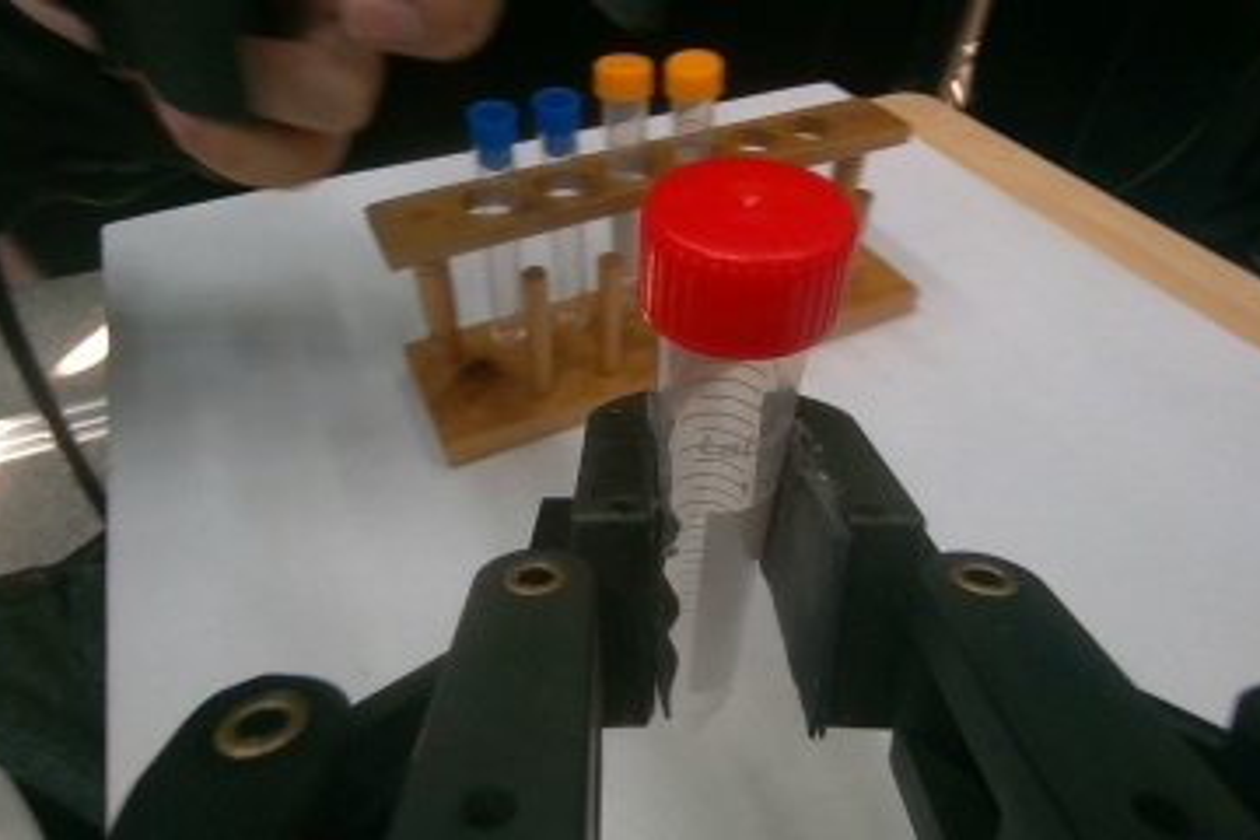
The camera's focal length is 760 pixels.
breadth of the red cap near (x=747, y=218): 0.016 m
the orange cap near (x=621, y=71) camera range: 0.277 m
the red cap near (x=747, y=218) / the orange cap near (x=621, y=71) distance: 0.245 m
